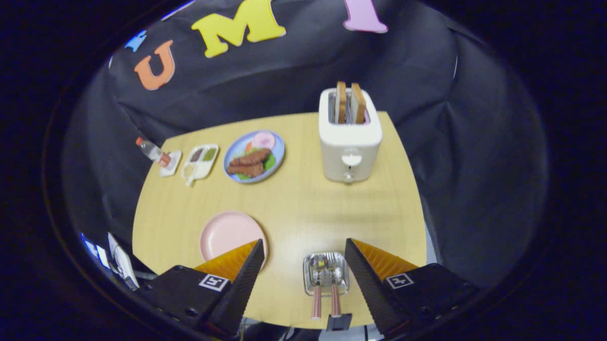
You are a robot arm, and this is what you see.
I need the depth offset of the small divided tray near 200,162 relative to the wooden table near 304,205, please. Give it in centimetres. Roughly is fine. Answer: by 12 centimeters
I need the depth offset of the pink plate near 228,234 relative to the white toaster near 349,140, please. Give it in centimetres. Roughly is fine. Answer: by 9 centimeters
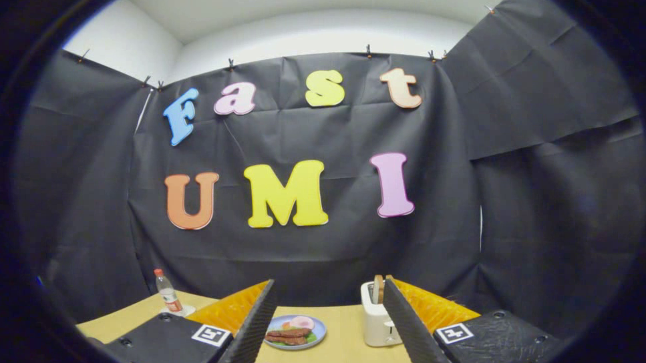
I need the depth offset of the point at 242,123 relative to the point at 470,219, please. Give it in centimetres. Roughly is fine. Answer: by 18 centimeters
